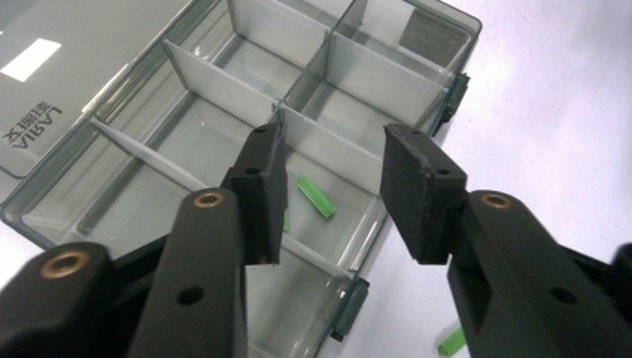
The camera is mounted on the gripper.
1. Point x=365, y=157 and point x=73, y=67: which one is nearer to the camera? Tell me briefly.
Going with point x=365, y=157.
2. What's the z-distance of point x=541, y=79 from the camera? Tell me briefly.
I'd say 21.2 cm.
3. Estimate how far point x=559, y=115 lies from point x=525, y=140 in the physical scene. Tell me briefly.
It comes to 3.3 cm.
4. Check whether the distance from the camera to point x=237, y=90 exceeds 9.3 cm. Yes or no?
yes
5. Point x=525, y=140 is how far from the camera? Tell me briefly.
Close to 19.6 cm.
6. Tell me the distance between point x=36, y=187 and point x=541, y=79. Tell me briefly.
Estimated: 28.3 cm.
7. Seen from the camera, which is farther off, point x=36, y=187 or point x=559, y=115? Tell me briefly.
I'd go with point x=559, y=115.
